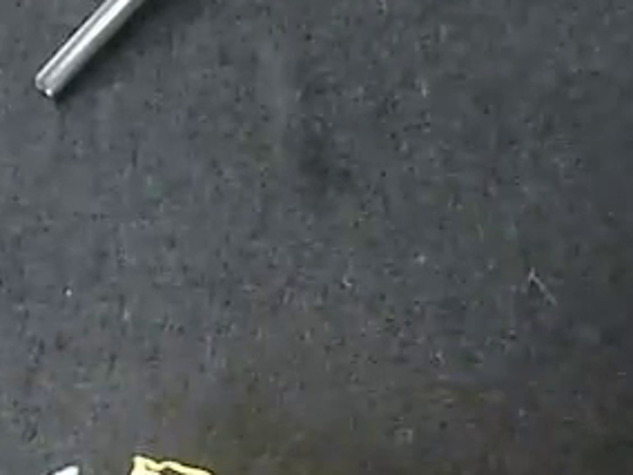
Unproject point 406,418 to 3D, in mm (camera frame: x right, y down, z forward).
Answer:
(13, 25, 144)

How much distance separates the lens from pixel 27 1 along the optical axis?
6.33 inches

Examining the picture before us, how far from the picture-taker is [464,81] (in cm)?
15.7

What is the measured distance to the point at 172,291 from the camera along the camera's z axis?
0.487ft

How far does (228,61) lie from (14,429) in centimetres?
6.4

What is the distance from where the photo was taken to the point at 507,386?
0.146 m

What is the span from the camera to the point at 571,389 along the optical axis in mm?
146

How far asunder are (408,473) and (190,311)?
38 millimetres

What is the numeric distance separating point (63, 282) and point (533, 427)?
2.75 inches

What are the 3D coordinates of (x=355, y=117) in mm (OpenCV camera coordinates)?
(5, -18, 156)

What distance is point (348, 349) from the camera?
0.147m

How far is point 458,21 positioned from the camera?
0.525ft

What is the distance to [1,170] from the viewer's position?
0.153 m

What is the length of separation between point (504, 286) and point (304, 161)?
3.4 centimetres

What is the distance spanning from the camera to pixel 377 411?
5.68 inches

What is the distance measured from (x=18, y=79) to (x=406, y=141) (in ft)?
0.198

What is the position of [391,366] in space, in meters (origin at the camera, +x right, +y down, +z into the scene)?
(0.010, 0.018, 0.146)

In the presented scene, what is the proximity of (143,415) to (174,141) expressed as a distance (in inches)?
1.65
